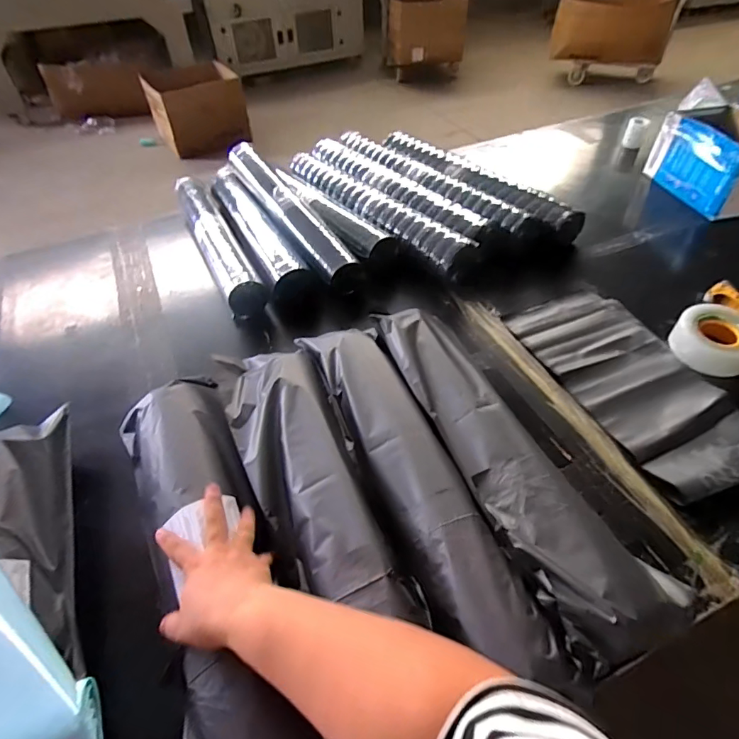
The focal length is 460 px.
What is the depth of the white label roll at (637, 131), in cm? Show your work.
Edge pixels: (641, 116), (628, 149)
True span ≈ 10.4 cm
Apparent span = √((641 - 628)² + (149 - 116)²) = 35 px
Distance = focal length · true span / apparent span = 460 · 10.4 / 35 = 136.7 cm
